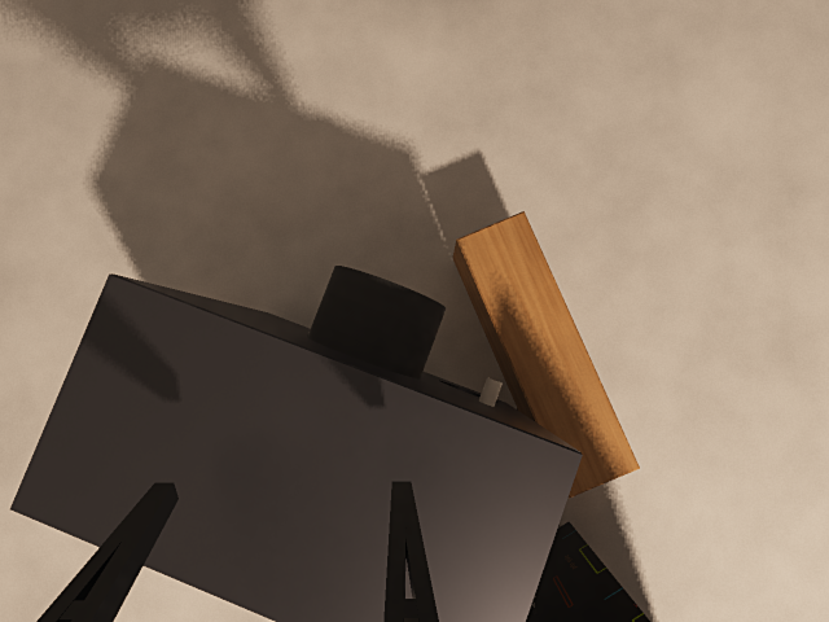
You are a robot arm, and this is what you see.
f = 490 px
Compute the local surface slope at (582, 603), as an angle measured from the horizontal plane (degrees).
about 90 deg
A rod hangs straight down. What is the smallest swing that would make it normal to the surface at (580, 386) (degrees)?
about 0 deg
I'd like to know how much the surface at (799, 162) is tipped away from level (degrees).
about 0 deg
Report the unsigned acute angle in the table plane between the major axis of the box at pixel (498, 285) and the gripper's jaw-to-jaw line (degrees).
about 68 deg
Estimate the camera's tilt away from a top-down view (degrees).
about 5 deg
